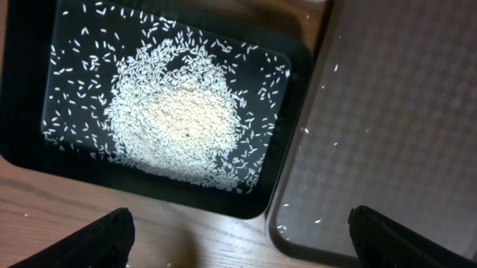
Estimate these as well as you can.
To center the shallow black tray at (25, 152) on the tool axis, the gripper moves 0.22m left and 0.05m down.
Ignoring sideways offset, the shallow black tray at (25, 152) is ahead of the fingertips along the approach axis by 0.15m.
